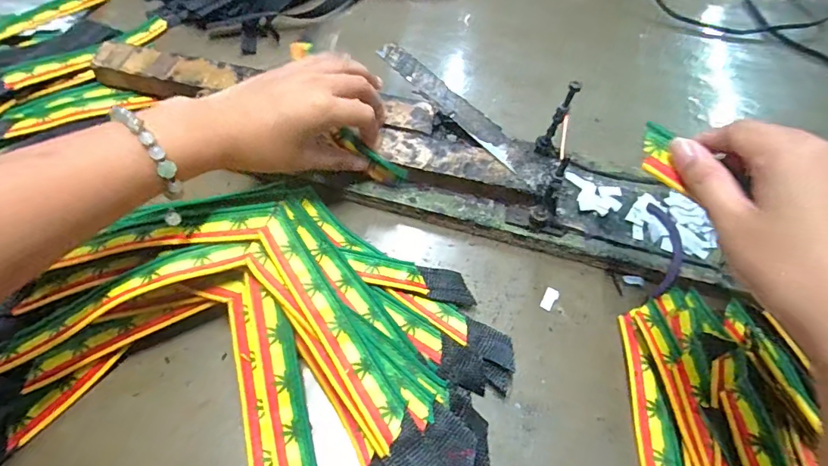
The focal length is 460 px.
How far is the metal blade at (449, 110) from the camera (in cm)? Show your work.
Edge pixels: (376, 52), (512, 165)
Actual size ≈ 16.2 cm
Apparent size = √((512 − 376)² + (165 − 52)²) = 177 px
Depth = focal length × actual size / apparent size = 460 × 16.2 / 177 = 42.1 cm
